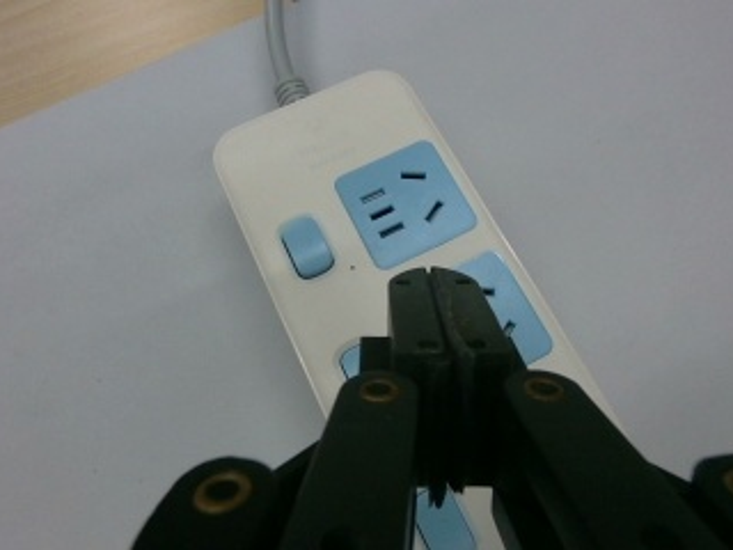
the blue socket at (406, 207) depth from viewpoint:
15.1 cm
the blue rocker switch at (305, 246) camera distance:
14.7 cm
depth reading for pixel (266, 253):
15.0 cm
measured distance the blue socket at (406, 207) to the strip at (344, 138):
3.2 cm
pixel (450, 354) ↔ pixel (610, 60) distance:
18.7 cm
the strip at (344, 138) z distance from camera:
16.0 cm
